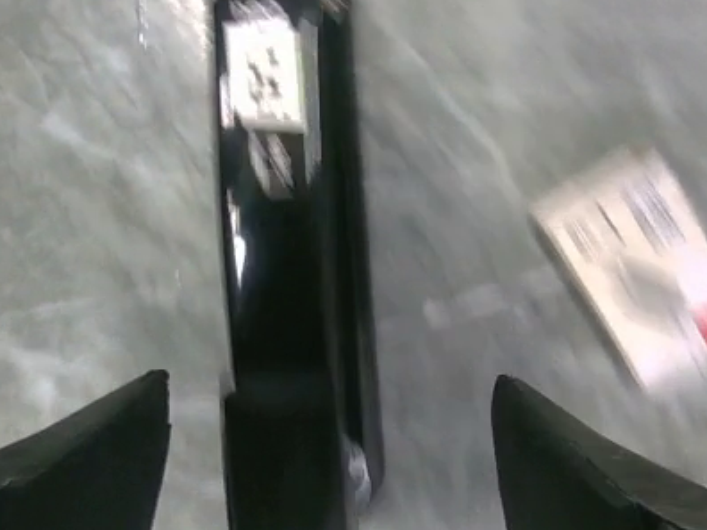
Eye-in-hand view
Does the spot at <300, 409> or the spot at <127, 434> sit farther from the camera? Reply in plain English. That's the spot at <300, 409>.
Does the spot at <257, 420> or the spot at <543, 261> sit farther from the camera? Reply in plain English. That's the spot at <543, 261>.
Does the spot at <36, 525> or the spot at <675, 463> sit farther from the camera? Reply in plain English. That's the spot at <675, 463>.
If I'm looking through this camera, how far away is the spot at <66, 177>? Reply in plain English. Estimated at 19.4 cm.
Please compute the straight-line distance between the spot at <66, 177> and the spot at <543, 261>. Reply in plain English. Best guess: 13.1 cm.
